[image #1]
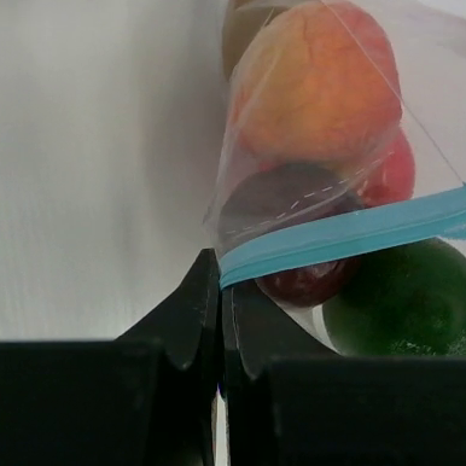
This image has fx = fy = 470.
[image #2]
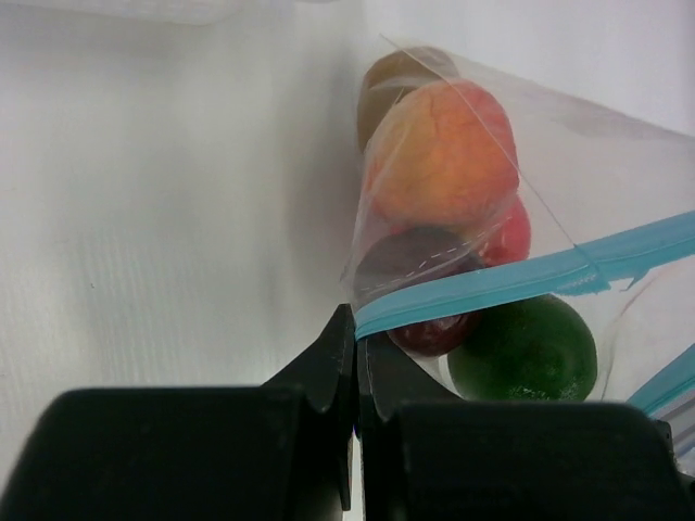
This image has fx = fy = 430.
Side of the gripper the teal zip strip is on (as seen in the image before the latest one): right
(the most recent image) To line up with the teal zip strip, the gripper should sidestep right.
